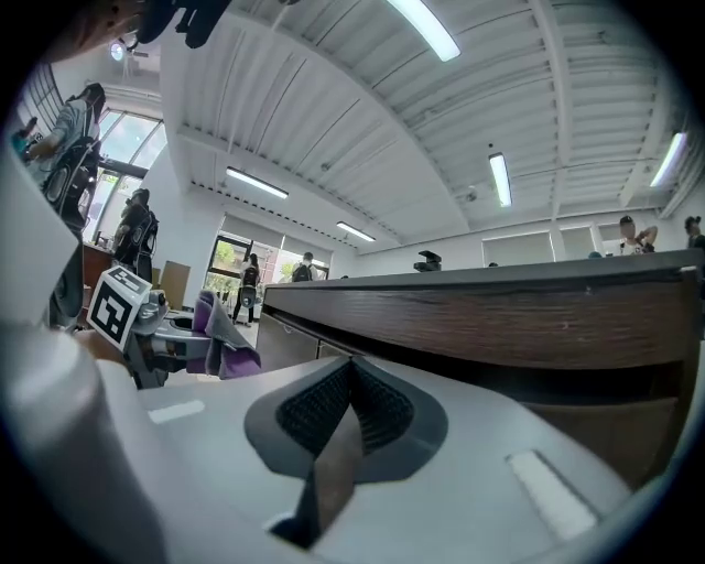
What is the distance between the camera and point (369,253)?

5.76 meters

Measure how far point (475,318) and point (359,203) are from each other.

3.68 meters

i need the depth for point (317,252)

5.37 meters

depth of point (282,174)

2.54 meters

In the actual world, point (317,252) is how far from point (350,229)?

1.88 meters

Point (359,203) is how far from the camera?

3.42 meters

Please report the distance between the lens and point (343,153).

2.20 meters

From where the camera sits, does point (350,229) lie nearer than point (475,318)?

No

